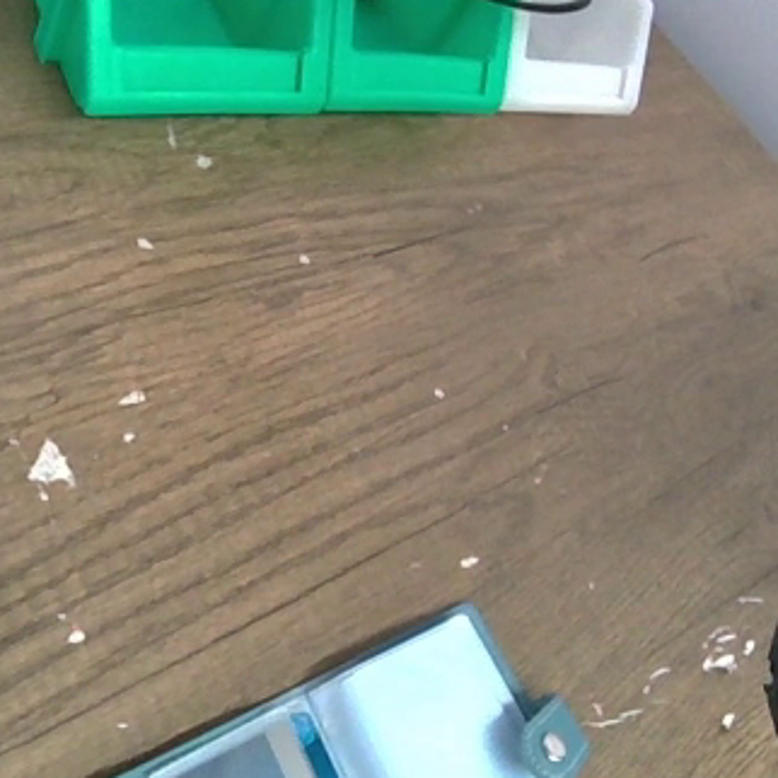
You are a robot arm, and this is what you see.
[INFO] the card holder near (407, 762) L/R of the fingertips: right
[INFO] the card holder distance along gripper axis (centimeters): 14
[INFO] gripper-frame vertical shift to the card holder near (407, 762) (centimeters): 19 down
